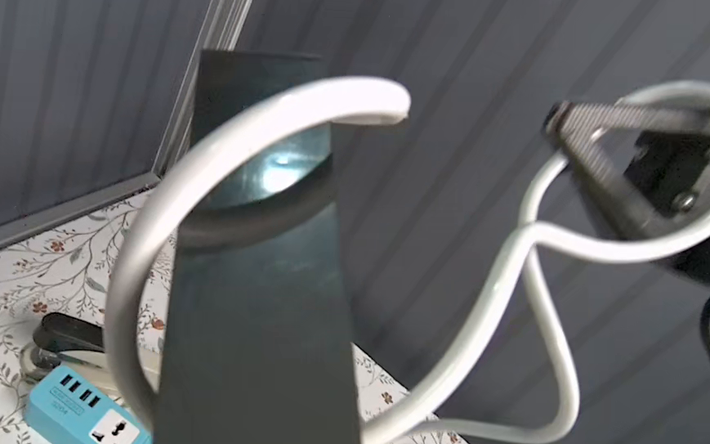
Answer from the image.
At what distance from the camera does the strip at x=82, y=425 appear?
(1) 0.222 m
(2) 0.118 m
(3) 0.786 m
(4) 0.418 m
(4)

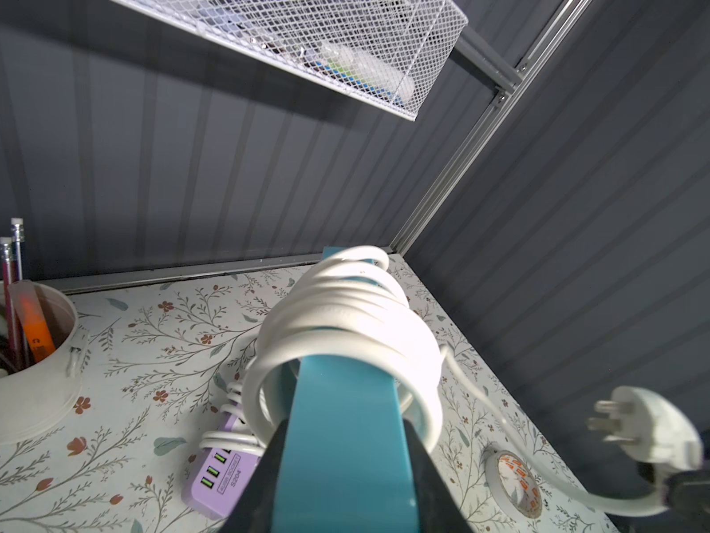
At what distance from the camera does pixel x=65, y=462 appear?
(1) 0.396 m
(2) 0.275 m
(2)

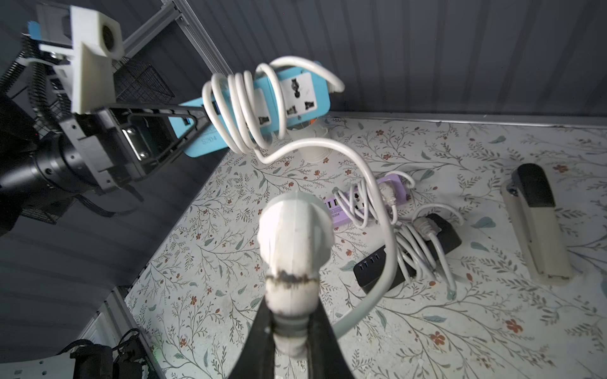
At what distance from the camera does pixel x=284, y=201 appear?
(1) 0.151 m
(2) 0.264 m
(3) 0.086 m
(3)

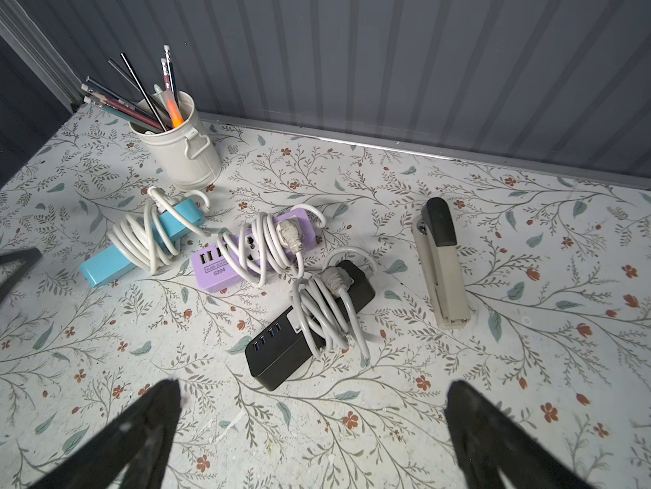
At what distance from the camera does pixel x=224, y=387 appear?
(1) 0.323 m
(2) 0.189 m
(1)

